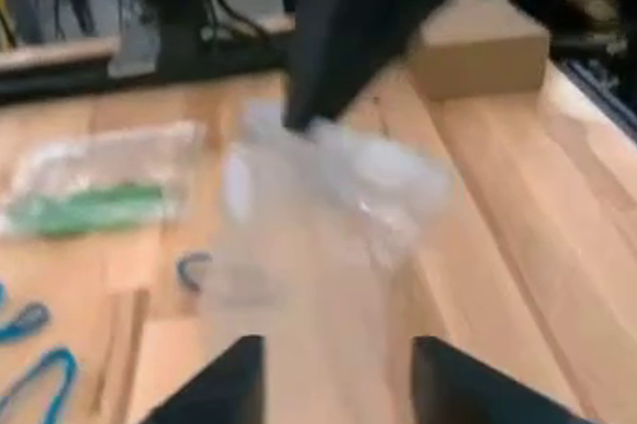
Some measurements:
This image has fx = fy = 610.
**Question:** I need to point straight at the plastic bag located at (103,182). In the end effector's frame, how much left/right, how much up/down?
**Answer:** 16.2cm left and 5.5cm down.

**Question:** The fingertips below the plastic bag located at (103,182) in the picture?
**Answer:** Yes.

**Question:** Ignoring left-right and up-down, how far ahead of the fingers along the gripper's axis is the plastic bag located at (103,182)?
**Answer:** 39.5cm.

